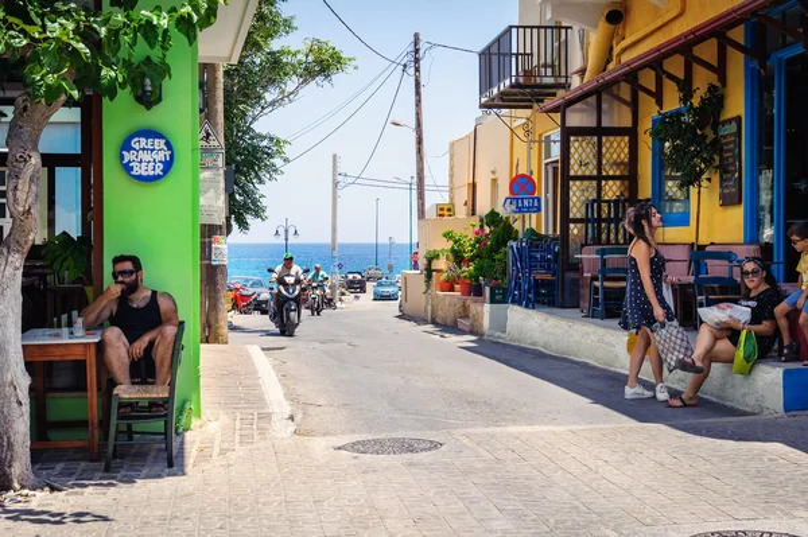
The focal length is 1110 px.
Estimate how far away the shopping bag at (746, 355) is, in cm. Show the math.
Opposite edges: (751, 330), (741, 375)
Real size ≈ 40.0 cm
Size in the image = √((751 − 741)² + (375 − 330)²) = 46 px
Distance from the camera = focal length × real size / size in the image = 1110 × 40.0 / 46 = 965.2 cm
